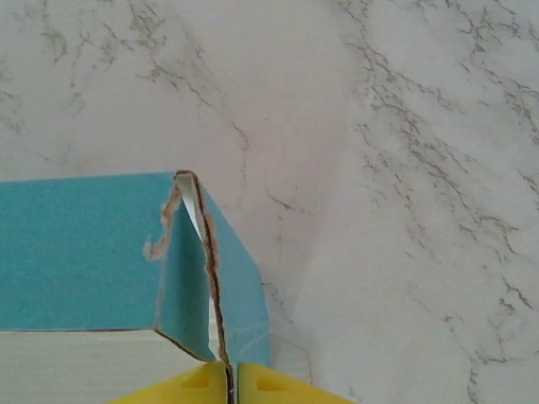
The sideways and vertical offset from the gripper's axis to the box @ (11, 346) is 11.3 centimeters left and 7.2 centimeters down.
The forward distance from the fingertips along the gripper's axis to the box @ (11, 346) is 9.4 centimeters.
